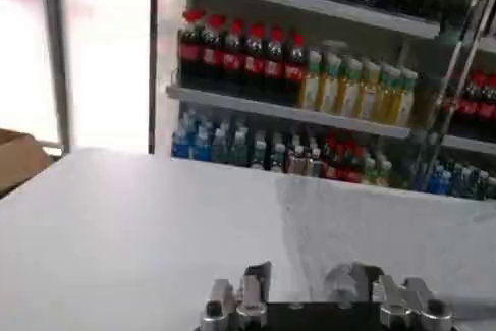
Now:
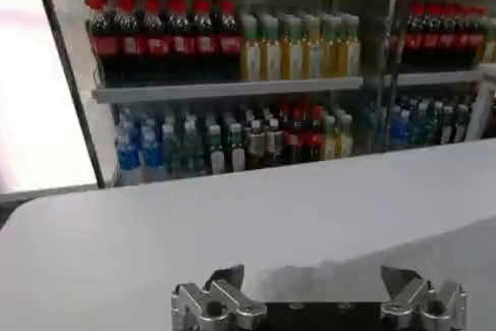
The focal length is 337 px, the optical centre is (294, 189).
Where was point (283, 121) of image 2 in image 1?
[325, 152]
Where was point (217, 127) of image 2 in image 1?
[263, 143]
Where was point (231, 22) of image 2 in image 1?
[299, 54]
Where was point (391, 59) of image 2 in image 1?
[440, 119]
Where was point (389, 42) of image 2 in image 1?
[442, 102]
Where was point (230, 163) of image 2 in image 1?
hidden
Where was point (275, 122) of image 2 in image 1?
[317, 151]
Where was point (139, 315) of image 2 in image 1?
[128, 241]
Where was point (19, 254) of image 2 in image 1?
[63, 179]
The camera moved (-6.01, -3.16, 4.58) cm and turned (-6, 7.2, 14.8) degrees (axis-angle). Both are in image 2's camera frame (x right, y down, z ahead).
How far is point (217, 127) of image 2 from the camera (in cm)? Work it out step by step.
Same point in image 1: (263, 143)
Lens distortion: small
Without the rotation = (263, 143) rotated by (6, -7.2, -14.8) degrees = (203, 121)
Disparity in x = 203 - 217 = -14 px
Pixels from centre = 203 - 294 = -91 px
Depth = (focal length * move right - pixels from centre * move ahead) / disparity = (337 * (-6.01) - (-91) * 4.58) / (-14) = (-2025.37 - (-416.78)) / (-14) = -1608.59 / (-14) = 114.9 cm
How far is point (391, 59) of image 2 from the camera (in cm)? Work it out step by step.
Same point in image 1: (440, 119)
Lens distortion: small
Without the rotation = (440, 119) rotated by (6, -7.2, -14.8) degrees = (370, 56)
Disparity in x = 370 - 391 = -21 px
Pixels from centre = 370 - 294 = 76 px
Depth = (focal length * move right - pixels from centre * move ahead) / disparity = (337 * (-6.01) - 76 * 4.58) / (-21) = (-2025.37 - 348.08) / (-21) = -2373.45 / (-21) = 113.0 cm
